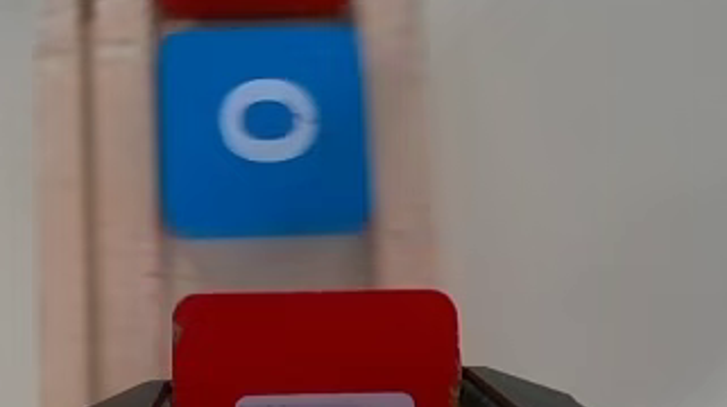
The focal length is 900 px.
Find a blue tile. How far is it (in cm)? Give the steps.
Location: (263, 105)
Edges: (159, 135), (365, 127)
Apparent size = √((365 − 159)² + (135 − 127)²) = 206 px
Actual size ≈ 2.8 cm
Depth = focal length × actual size / apparent size = 900 × 2.8 / 206 = 12.2 cm
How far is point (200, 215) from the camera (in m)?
0.119
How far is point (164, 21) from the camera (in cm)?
12.7
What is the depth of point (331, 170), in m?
0.120
